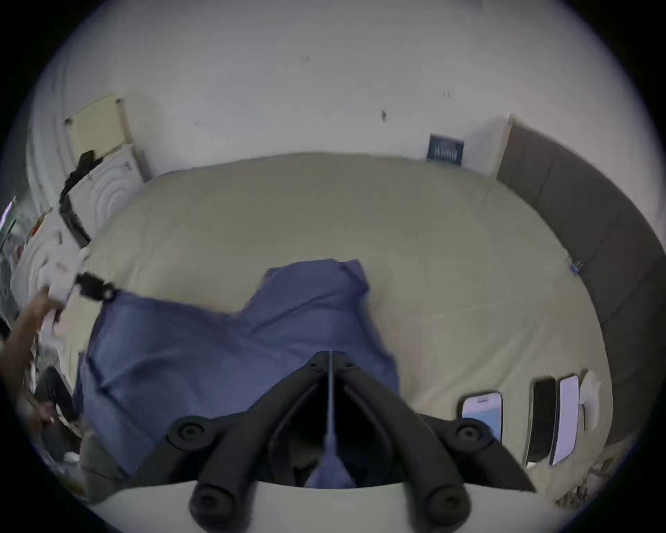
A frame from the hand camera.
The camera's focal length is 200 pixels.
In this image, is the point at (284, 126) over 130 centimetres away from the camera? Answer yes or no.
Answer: no
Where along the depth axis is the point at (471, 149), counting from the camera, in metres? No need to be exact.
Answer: Around 0.67 metres.
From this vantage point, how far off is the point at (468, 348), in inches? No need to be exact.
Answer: Close to 8 inches.
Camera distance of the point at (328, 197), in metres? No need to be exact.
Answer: 0.48 metres or so.
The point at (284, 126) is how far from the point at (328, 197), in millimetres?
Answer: It comes to 584 millimetres.
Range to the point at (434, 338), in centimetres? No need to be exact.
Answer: Maybe 23 centimetres.
